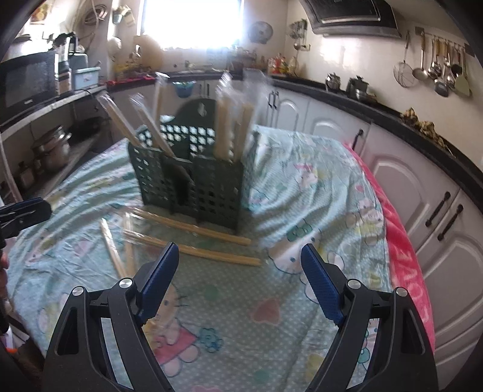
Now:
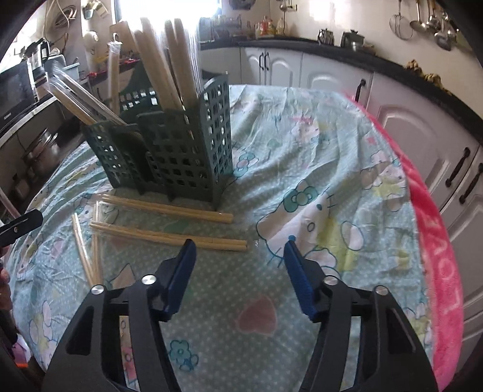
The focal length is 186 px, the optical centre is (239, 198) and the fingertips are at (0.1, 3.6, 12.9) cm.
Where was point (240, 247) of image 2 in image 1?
[255, 263]
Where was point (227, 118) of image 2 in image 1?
[252, 165]
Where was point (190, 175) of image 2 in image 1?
[222, 207]
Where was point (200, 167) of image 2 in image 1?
[232, 202]
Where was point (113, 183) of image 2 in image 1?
[144, 200]
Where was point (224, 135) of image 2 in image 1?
[249, 178]
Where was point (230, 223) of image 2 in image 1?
[248, 246]
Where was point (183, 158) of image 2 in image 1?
[221, 194]
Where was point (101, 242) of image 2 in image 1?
[136, 249]
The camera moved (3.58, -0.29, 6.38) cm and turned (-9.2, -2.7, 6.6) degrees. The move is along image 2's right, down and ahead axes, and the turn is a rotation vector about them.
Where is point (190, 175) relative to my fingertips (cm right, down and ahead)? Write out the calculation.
Same point in image 1: (222, 207)
Lens distortion: small
Corrected for the turn = (222, 207) rotated by (9.2, 2.7, -6.6) degrees = (230, 179)
Disparity in x = 230 - 190 = 40 px
Pixels from centre = 230 - 239 = -9 px
Depth = (focal length * move right - pixels from centre * move ahead) / disparity = (186 * 3.58 - (-9) * 6.38) / 40 = (665.88 - (-57.42)) / 40 = 723.3 / 40 = 18.1 cm
Right of the camera = (x - centre x) * depth / focal length = (190 - 239) * 18.1 / 186 = -4.8 cm
Down from the camera = (y - centre y) * depth / focal length = (175 - 198) * 18.1 / 186 = -2.2 cm
From the fingertips = (right, down, depth) - fingertips = (-4.8, -2.2, 18.1) - (0.1, 3.6, 12.9) = (-4.9, -5.8, 5.2) cm
Between the fingers? no
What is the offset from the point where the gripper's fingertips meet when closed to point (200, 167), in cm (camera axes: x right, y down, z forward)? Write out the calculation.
Same point in image 1: (232, 202)
Lens distortion: small
Corrected for the turn = (232, 202) rotated by (9.2, 2.7, -6.6) degrees = (240, 172)
Disparity in x = 240 - 200 = 40 px
Pixels from centre = 240 - 239 = 1 px
Depth = (focal length * move right - pixels from centre * move ahead) / disparity = (186 * 3.58 - 1 * 6.38) / 40 = (665.88 - 6.38) / 40 = 659.5 / 40 = 16.5 cm
Right of the camera = (x - centre x) * depth / focal length = (200 - 239) * 16.5 / 186 = -3.5 cm
Down from the camera = (y - centre y) * depth / focal length = (167 - 198) * 16.5 / 186 = -2.8 cm
From the fingertips = (right, down, depth) - fingertips = (-3.5, -2.8, 16.5) - (0.1, 3.6, 12.9) = (-3.6, -6.4, 3.6) cm
Between the fingers? no
